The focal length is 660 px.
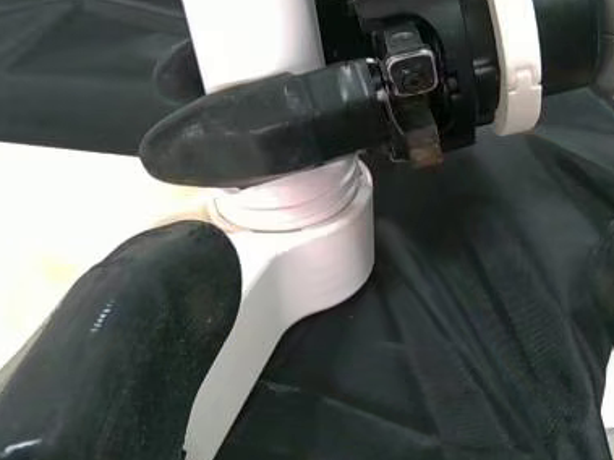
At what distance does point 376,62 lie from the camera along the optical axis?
0.593 feet

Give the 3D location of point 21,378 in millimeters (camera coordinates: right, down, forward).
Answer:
(-26, 14, 64)

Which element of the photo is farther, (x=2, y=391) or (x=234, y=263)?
(x=234, y=263)

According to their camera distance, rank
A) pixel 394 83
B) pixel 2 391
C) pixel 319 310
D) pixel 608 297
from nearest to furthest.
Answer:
pixel 2 391 < pixel 608 297 < pixel 394 83 < pixel 319 310

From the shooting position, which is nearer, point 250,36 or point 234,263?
point 234,263

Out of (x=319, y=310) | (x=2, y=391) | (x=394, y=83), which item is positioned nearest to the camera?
(x=2, y=391)

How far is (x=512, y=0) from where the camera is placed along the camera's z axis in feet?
0.537

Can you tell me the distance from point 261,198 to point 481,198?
11.4 centimetres

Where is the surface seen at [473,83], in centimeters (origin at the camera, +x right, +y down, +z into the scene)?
(4.6, -4.1, 17.9)

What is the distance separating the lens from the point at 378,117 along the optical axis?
180 mm

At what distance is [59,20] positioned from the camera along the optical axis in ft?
1.522

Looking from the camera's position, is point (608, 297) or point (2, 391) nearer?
point (2, 391)

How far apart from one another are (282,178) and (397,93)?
0.048 m

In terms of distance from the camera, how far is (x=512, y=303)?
0.789 ft

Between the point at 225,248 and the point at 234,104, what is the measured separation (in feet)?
0.294

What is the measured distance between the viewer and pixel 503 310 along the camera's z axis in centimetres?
23.9

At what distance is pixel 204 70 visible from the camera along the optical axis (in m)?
0.205

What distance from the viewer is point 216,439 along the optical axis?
0.205 metres

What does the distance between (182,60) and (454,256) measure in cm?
12.8

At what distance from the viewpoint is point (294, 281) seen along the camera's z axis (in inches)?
8.93

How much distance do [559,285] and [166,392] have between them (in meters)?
0.200

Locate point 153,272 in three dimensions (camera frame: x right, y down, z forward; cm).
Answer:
(-1.8, 0.5, 8.0)

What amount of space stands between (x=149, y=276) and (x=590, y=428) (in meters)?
0.175
